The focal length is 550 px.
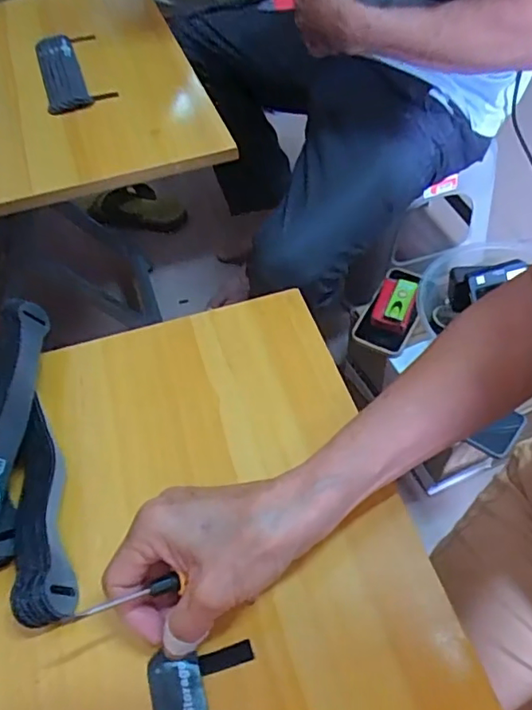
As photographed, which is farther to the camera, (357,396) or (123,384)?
(357,396)

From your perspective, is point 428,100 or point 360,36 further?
point 428,100

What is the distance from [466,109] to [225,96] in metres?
0.497

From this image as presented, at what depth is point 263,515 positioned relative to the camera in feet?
0.872

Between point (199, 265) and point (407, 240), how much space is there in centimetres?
46.3

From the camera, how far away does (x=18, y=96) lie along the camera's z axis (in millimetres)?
691

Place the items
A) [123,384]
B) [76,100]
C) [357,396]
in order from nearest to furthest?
[123,384] < [76,100] < [357,396]

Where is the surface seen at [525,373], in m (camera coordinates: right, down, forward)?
(0.153, 0.011, 0.323)

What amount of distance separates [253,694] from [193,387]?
20.6 centimetres

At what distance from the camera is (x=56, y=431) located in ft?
1.275

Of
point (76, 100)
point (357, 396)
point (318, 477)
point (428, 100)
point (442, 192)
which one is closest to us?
point (318, 477)

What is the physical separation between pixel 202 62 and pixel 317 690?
1.059m

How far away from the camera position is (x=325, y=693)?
290 mm

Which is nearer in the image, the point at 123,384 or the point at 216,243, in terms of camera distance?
the point at 123,384

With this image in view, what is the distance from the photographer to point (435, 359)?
1.067ft

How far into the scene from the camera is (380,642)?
0.300 meters

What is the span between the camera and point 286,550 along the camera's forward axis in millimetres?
267

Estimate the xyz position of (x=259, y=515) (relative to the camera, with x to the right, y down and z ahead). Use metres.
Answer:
(-0.003, 0.078, 0.266)

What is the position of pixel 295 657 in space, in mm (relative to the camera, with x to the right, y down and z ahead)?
(16, 166, 298)

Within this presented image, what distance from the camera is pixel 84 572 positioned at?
32.4 cm

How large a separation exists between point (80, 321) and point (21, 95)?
21.39 inches

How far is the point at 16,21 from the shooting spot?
0.844 m

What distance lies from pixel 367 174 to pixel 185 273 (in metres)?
0.556
